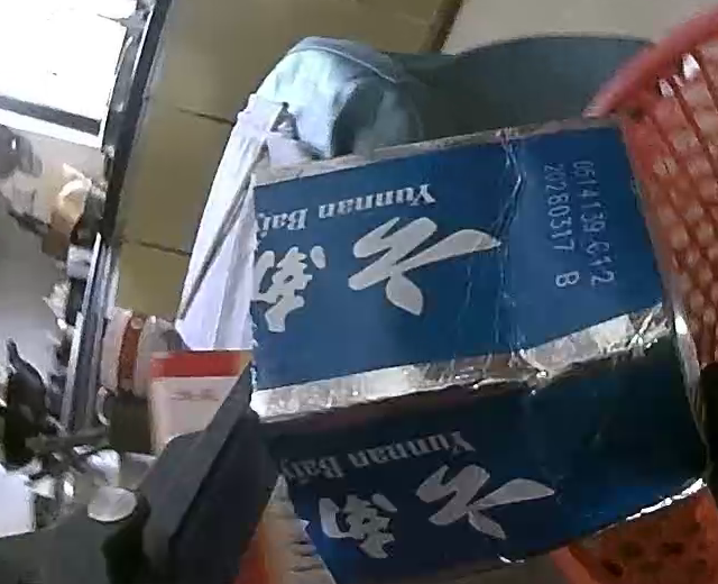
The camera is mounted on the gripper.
depth from camera for pixel (173, 489)
I need it in m. A rough figure will do. Return JSON. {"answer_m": 0.1}
From the camera, how far is pixel (90, 291) in m? A rough figure will do. Return JSON. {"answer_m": 1.7}
depth of pixel (267, 115)
I need it in m. A rough figure will do. Return JSON. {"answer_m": 0.7}
